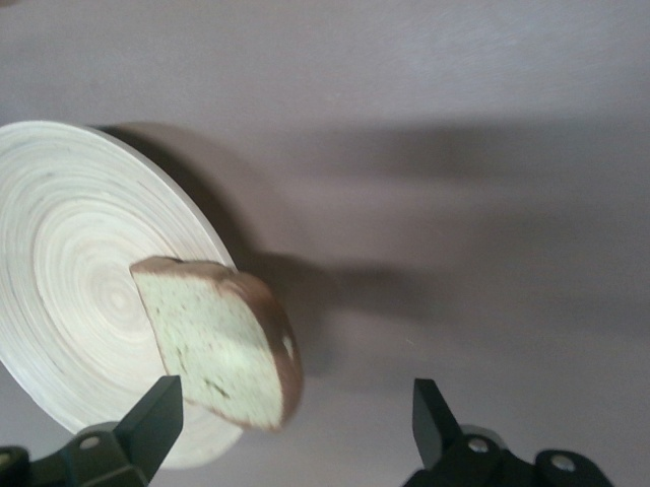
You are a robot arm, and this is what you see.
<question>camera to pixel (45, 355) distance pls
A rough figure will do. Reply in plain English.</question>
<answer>The camera is separated from pixel (45, 355) by 0.38 meters.</answer>
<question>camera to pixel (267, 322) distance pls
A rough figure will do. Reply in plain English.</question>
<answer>The camera is separated from pixel (267, 322) by 0.22 meters.</answer>
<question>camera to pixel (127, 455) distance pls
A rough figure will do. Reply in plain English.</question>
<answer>The camera is separated from pixel (127, 455) by 0.11 meters.</answer>
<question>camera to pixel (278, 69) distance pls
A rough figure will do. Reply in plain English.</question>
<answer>The camera is separated from pixel (278, 69) by 0.24 meters.</answer>
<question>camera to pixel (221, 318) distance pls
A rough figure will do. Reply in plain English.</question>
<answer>The camera is separated from pixel (221, 318) by 0.23 meters.</answer>
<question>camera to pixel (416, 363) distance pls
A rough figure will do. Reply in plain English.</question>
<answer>The camera is separated from pixel (416, 363) by 0.28 meters.</answer>
